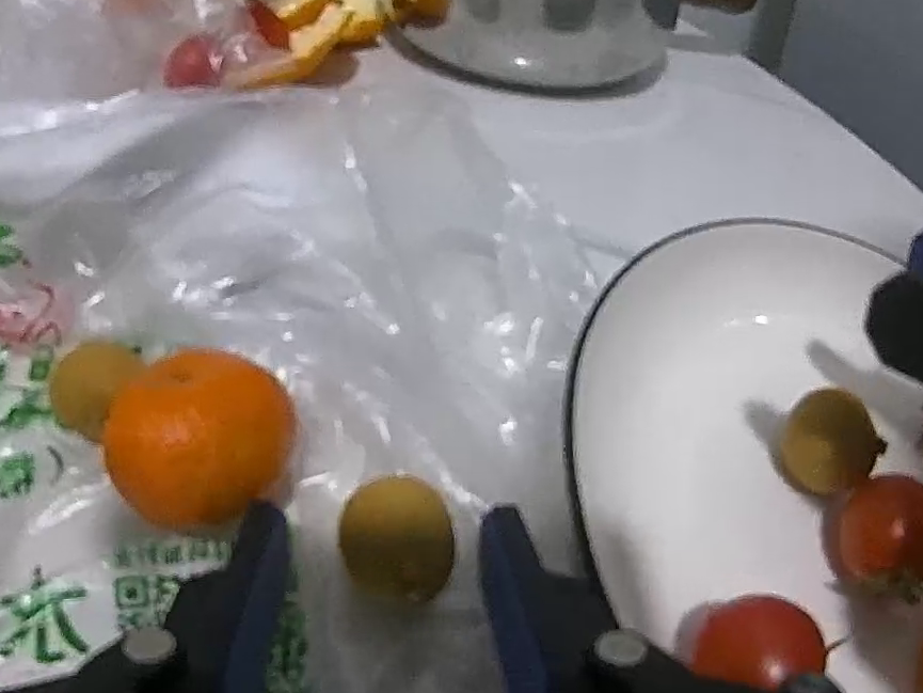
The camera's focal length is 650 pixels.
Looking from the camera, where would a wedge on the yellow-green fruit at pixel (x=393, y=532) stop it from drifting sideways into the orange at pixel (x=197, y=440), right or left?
left

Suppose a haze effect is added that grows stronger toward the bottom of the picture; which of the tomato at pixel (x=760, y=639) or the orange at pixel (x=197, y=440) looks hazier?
the tomato

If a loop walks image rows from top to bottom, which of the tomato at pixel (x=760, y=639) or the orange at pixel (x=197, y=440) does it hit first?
the orange

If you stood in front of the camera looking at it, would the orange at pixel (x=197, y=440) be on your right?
yes

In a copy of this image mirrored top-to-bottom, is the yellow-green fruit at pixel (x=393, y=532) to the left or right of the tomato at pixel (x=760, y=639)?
left

